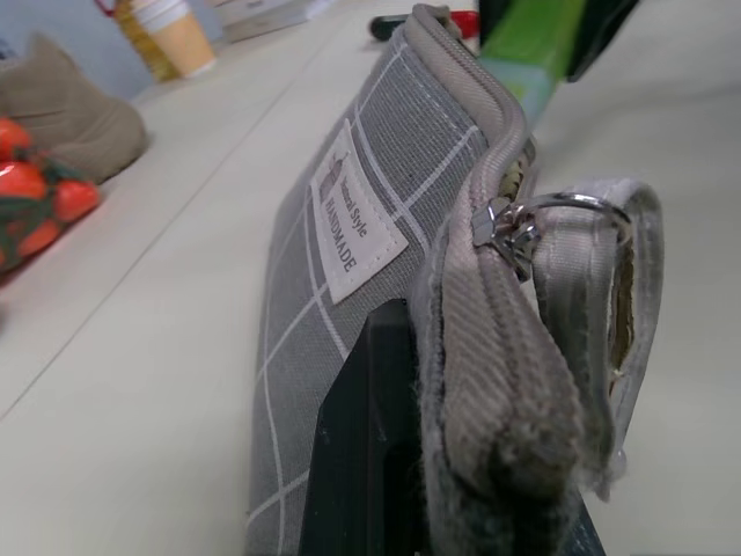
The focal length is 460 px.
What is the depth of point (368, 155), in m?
0.130
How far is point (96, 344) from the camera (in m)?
0.242
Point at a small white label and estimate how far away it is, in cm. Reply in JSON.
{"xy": [359, 238], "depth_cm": 12.3}
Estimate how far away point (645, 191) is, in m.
0.070
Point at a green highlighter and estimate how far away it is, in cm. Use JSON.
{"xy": [528, 49], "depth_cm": 12.9}
